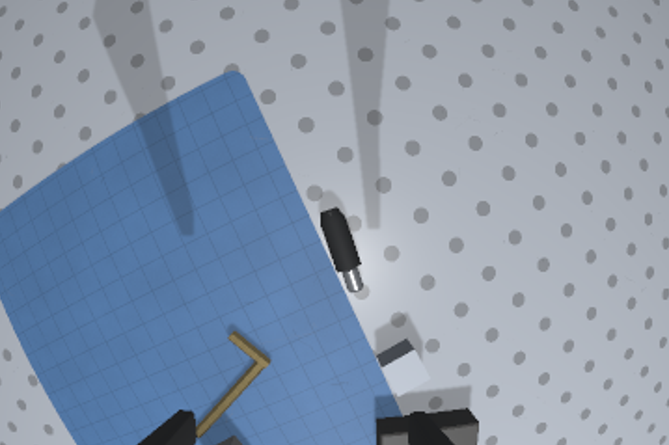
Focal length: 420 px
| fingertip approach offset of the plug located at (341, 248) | 8 cm. |
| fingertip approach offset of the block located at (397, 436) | 7 cm. |
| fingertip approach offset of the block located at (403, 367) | 7 cm. |
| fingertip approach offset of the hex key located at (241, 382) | 9 cm. |
